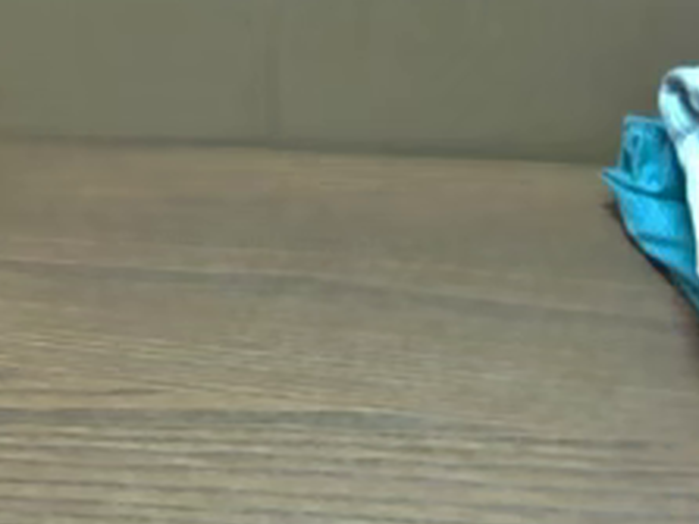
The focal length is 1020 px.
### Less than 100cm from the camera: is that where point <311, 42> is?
yep

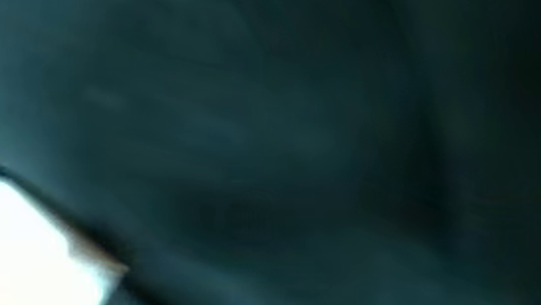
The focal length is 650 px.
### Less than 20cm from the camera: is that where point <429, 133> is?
yep

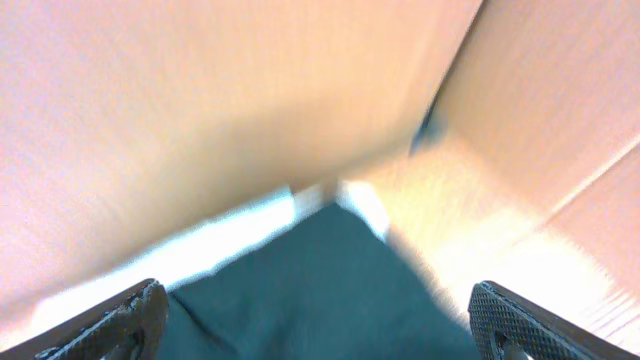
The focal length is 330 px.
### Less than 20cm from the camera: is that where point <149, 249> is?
nope

